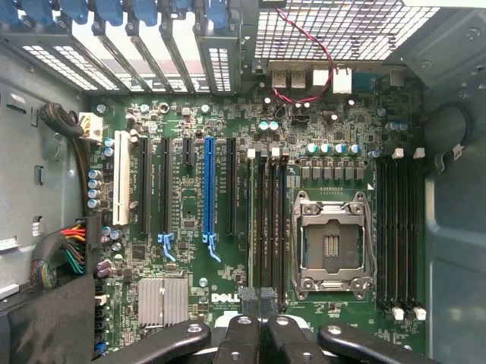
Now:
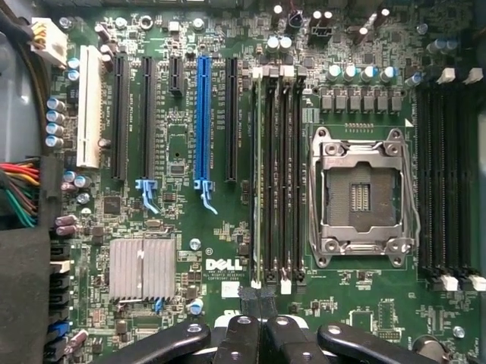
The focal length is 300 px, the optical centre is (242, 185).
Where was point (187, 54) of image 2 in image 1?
[196, 133]
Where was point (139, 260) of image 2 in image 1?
[160, 295]
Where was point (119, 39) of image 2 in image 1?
[143, 120]
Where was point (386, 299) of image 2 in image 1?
[352, 324]
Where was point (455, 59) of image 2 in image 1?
[407, 136]
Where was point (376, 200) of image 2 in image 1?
[343, 248]
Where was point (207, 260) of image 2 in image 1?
[213, 294]
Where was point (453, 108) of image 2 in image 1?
[405, 175]
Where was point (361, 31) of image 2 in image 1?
[333, 117]
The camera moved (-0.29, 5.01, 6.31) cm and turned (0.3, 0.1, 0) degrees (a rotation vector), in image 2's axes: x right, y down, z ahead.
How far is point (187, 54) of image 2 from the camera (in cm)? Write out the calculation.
Match in image 1: (196, 133)
Lens distortion: small
With the camera's turn undone = (196, 133) rotated by (-0.3, -0.1, 0) degrees = (196, 135)
Parallax in y = 135 - 54 = 81 px
Pixels from centre = 135 - 185 = -50 px
Depth = (focal length * move down - pixels from centre * move ahead) / parallax = (300 * 5.01 - (-50) * 6.31) / 81 = (1503 - (-315.5)) / 81 = 1818.5 / 81 = 22.5 cm
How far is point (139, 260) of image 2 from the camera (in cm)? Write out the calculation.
Match in image 1: (160, 295)
Lens distortion: small
With the camera's turn undone = (160, 295) rotated by (-0.3, -0.1, 0) degrees = (159, 297)
Parallax in y = 297 - 260 = 37 px
Pixels from centre = 297 - 185 = 112 px
Depth = (focal length * move down - pixels from centre * move ahead) / parallax = (300 * 5.01 - 112 * 6.31) / 37 = (1503 - 706.72) / 37 = 796.28 / 37 = 21.5 cm
